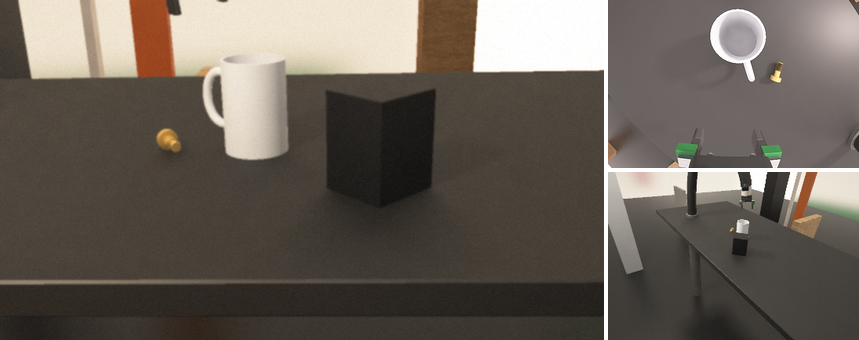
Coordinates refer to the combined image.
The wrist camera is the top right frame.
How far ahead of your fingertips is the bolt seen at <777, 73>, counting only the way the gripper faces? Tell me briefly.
11.5 cm.
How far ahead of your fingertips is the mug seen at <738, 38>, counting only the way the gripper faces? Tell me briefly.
13.8 cm.
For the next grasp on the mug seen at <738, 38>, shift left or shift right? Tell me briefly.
For the mug seen at <738, 38>, it's right.
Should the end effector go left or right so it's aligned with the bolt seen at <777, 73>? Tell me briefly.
Right, I think.
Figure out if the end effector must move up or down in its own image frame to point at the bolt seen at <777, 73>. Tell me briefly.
In the picture, up.
